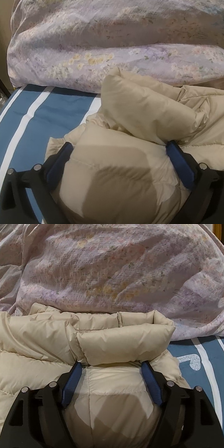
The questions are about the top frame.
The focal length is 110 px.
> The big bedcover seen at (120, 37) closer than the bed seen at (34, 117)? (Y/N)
Y
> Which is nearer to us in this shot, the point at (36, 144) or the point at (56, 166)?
the point at (56, 166)
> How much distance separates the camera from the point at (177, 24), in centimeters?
8 centimetres
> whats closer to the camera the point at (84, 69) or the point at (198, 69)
the point at (198, 69)
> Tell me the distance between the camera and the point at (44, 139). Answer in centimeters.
14 centimetres
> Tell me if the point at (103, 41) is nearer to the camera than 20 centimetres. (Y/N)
Y
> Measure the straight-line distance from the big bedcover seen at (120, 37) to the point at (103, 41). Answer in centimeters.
2 centimetres
